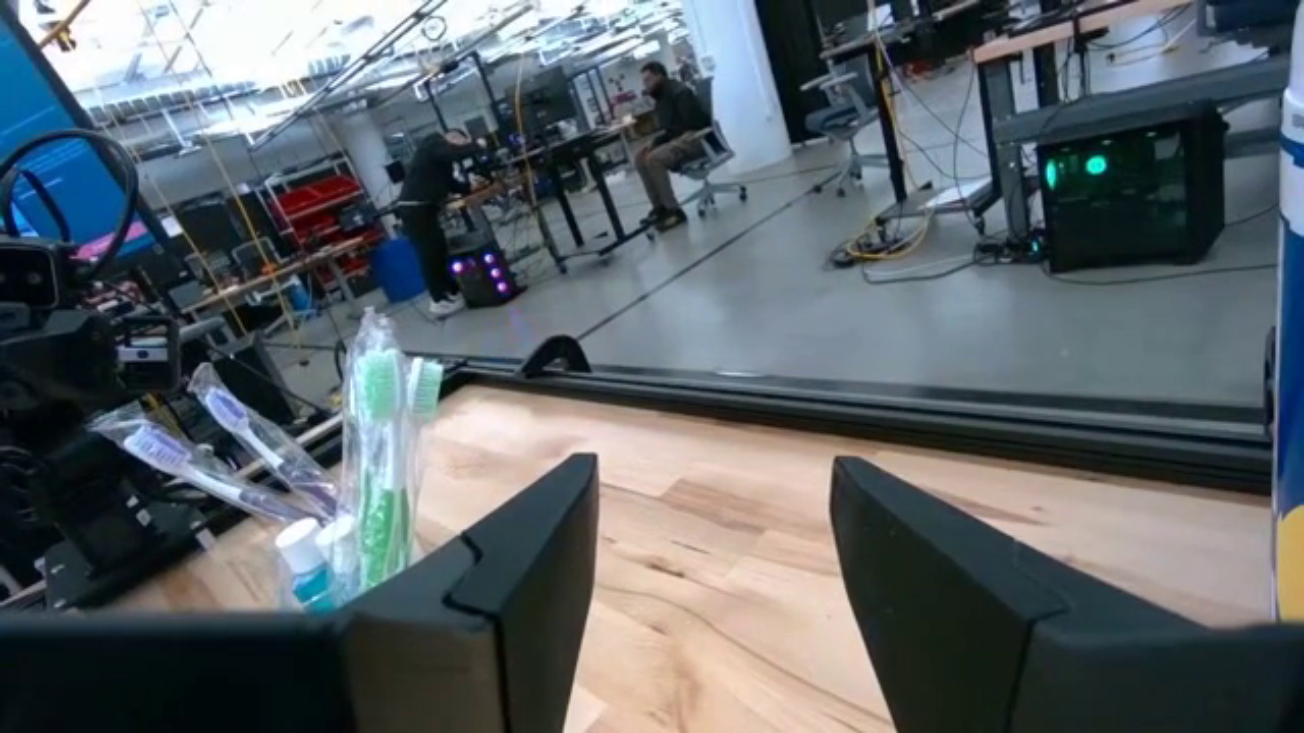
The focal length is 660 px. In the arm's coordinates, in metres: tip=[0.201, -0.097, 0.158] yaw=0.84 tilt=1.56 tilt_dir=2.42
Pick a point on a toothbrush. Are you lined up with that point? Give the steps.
Toothbrush: pixel (147, 444)
Where the gripper would land if lowered straight down: below the image
Error right in the image ~ -0.318 m
Error up in the image ~ 0.232 m
Image right, in the arm's axes = (cos(yaw), sin(yaw)) = (cos(0.84), sin(0.84)) = (0.667, 0.745)
Image up, in the arm's axes = (-sin(yaw), cos(yaw)) = (-0.745, 0.667)
Move = error right * image right + error up * image up = -0.318 * (0.667, 0.745) + 0.232 * (-0.745, 0.667) = (-0.385, -0.082) m
Goal = tip + move = (0.201, -0.097) + (-0.385, -0.082) = (-0.184, -0.179) m
Length of the move = sqrt((-0.385)**2 + (-0.082)**2) = 0.394 m
Lined up (within 0.02 m)? 0.394 >= 0.02, so no
